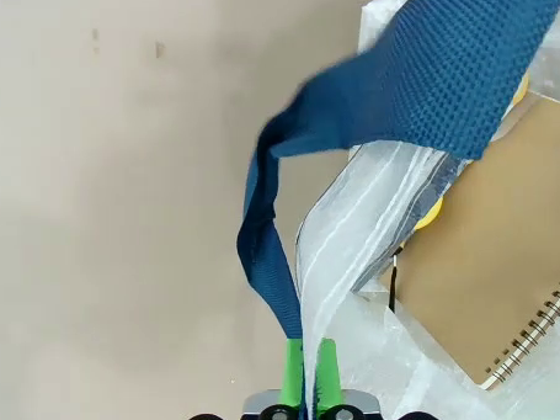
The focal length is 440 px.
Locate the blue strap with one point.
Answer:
(280, 262)

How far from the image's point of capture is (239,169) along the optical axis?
1.192 ft

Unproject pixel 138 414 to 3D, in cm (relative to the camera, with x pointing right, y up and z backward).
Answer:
(-15.1, -20.7, -41.2)

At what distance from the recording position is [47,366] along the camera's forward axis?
15.52 inches

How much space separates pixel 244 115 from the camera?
1.161ft

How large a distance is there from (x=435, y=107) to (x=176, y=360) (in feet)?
1.228

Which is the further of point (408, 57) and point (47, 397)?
point (47, 397)

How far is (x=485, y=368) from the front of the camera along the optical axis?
0.171m

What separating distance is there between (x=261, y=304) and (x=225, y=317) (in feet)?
0.115

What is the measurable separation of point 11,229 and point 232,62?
24.9cm

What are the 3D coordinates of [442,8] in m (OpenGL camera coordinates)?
(0.035, 0.046, -0.089)

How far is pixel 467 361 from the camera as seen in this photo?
0.592 feet

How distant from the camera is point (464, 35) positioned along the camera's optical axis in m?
0.086

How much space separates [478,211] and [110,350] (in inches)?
13.83

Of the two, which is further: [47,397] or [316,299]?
[47,397]

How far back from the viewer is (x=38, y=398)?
402 millimetres

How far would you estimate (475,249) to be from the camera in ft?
0.651

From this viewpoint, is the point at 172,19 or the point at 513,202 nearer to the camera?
the point at 513,202
